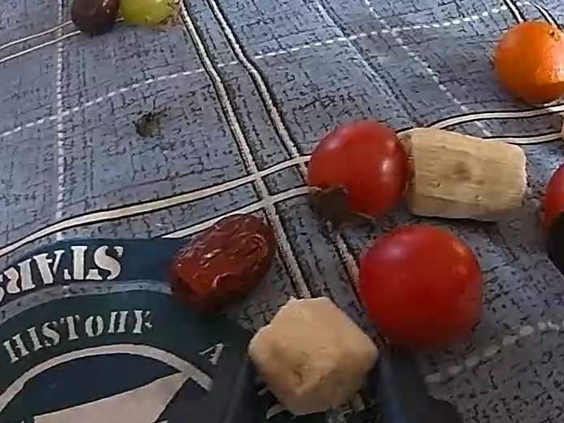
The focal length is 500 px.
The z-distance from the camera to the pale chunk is 10.7 centimetres.
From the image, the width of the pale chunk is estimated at 2.8 centimetres.
